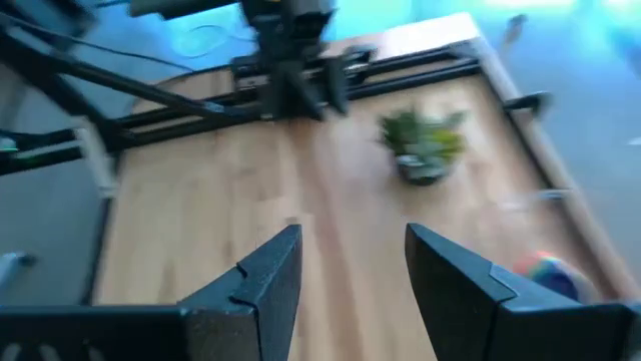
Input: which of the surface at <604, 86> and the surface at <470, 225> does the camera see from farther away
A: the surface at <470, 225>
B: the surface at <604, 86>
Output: B
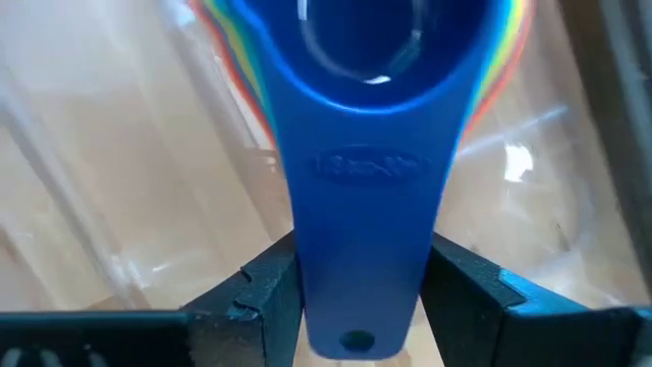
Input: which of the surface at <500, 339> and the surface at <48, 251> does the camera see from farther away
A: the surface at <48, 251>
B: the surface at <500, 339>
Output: A
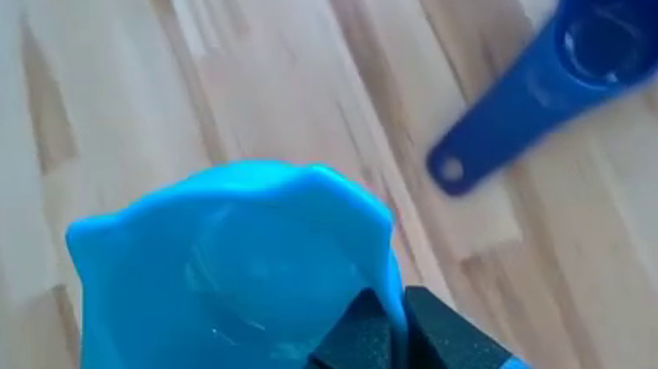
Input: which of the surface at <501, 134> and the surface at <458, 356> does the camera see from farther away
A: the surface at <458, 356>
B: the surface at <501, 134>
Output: B
